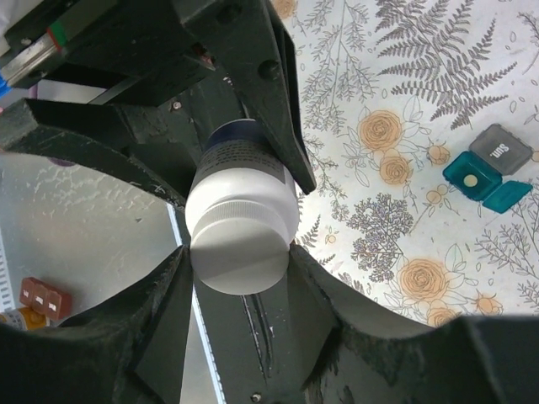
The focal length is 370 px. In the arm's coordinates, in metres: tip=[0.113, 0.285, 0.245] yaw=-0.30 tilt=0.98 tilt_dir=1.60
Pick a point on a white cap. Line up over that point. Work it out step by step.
White cap: at (239, 235)
Spot straight below the gripper: (239, 250)
Offset right in the image ≈ 0.006 m
Offset up in the image ≈ 0.007 m
Image right, in the arm's axes = (cos(yaw), sin(yaw)) = (cos(-0.30), sin(-0.30)) = (0.955, -0.296)
Image up, in the arm's axes = (-sin(yaw), cos(yaw)) = (0.296, 0.955)
Move = offset right × image right + offset up × image up = 0.006 × (0.955, -0.296) + 0.007 × (0.296, 0.955) = (0.008, 0.005) m
Goal = tip + move = (0.113, 0.285) + (0.008, 0.005) = (0.121, 0.290) m
Distance to move = √(0.008² + 0.005²) = 0.009 m
Lined up to begin with (within 0.02 m)? 0.009 < 0.02, so yes
